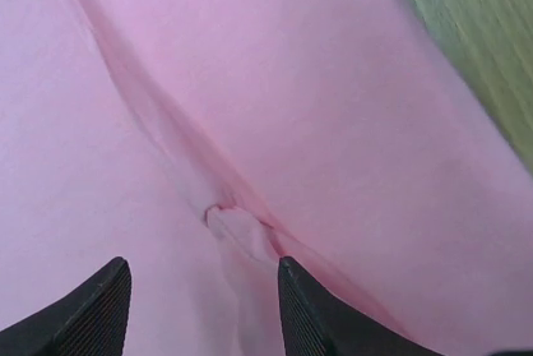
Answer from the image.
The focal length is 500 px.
Within 4 cm, is the end effector aimed at the pink cloth at (x=190, y=86)? Answer: Yes.
What's the along-axis gap between the gripper tips and the pink cloth at (x=190, y=86) in cm? Leave out the unit. Answer: 6.7
